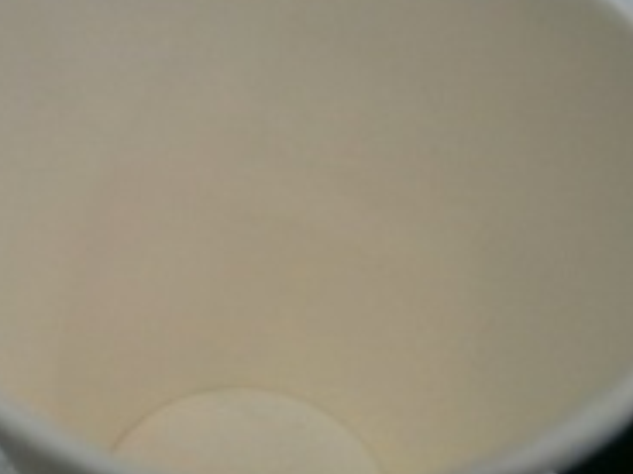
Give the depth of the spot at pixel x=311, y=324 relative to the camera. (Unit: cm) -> 11.1
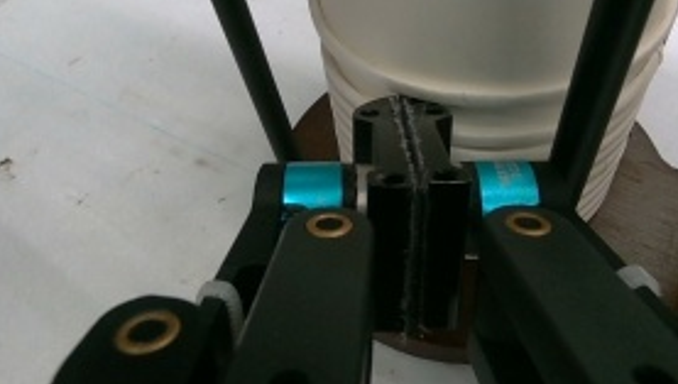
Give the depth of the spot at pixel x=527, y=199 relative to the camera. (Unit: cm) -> 7.2
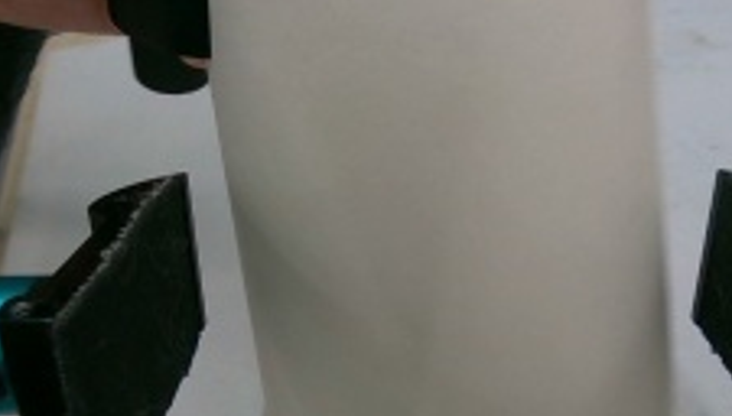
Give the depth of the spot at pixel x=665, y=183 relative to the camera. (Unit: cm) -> 29.8
